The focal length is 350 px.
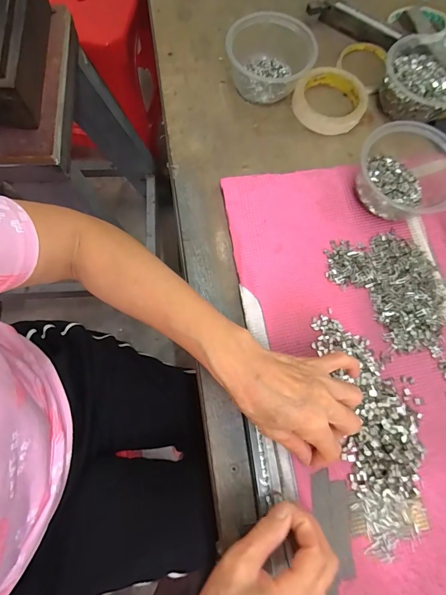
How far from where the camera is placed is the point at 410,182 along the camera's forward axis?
1.445 feet

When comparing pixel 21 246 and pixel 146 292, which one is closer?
pixel 21 246

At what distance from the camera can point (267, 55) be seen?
46.7 cm

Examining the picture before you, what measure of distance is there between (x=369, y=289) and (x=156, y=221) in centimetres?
73.0

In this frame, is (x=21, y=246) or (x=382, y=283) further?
(x=382, y=283)

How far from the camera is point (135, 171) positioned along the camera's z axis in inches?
38.14

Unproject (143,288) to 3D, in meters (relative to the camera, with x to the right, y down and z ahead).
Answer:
(-0.074, -0.009, 0.320)

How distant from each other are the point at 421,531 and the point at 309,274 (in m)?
0.267

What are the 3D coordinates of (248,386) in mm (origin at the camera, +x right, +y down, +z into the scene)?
(21, 75, 311)

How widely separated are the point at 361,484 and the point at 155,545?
0.948 ft

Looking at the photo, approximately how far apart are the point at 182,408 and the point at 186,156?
38.8 centimetres

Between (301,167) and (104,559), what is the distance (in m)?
0.563

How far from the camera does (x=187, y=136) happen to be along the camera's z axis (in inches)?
17.76

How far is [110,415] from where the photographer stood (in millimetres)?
555

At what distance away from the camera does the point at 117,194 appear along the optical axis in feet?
3.799

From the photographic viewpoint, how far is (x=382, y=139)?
447 millimetres

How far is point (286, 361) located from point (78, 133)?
1047mm

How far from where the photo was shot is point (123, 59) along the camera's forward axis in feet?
2.699

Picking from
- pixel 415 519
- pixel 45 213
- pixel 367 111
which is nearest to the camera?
pixel 45 213

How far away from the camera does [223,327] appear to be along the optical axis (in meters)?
0.325

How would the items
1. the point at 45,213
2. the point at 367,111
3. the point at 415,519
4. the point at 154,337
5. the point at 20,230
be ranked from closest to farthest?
the point at 20,230
the point at 45,213
the point at 415,519
the point at 367,111
the point at 154,337

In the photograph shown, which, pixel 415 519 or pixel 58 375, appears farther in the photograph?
pixel 58 375

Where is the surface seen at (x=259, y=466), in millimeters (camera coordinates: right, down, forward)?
(34, 157, 344)
